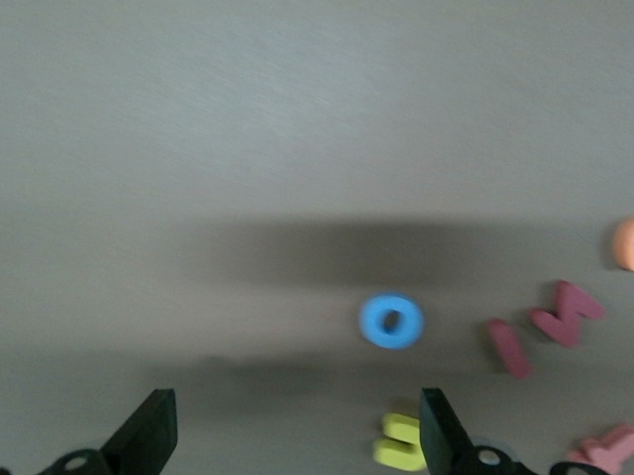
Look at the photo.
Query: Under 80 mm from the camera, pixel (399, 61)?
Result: no
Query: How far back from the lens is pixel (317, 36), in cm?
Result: 16.8 cm
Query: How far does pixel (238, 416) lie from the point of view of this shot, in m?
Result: 0.198 m
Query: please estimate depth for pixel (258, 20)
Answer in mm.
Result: 168 mm
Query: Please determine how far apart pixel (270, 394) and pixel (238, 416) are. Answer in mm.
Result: 20 mm
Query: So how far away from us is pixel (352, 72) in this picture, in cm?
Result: 16.9 cm
